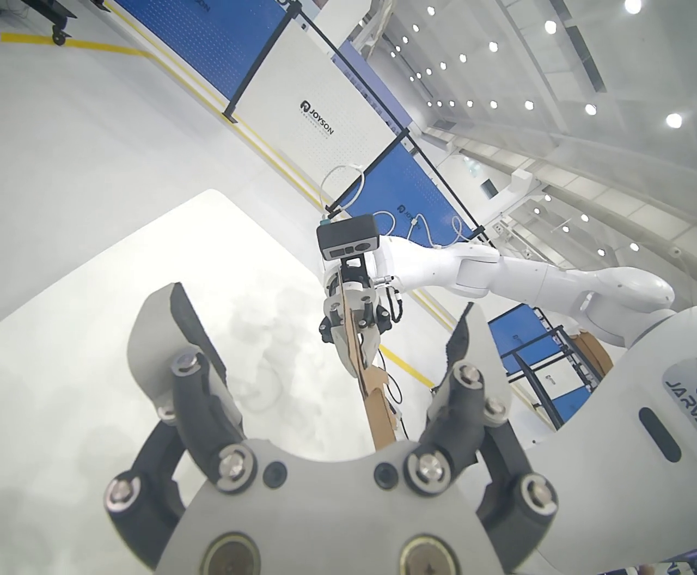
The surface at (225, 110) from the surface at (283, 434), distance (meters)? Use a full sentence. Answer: The direct distance between the surface at (225, 110) and the surface at (283, 434) works out to 3.14 m.
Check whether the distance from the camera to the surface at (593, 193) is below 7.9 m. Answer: Yep.
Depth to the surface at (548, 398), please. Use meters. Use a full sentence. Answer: Looking through the camera, the surface at (548, 398) is about 1.63 m away.
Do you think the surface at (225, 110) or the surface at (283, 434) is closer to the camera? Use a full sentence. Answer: Between the surface at (225, 110) and the surface at (283, 434), the one closer to the camera is the surface at (283, 434).
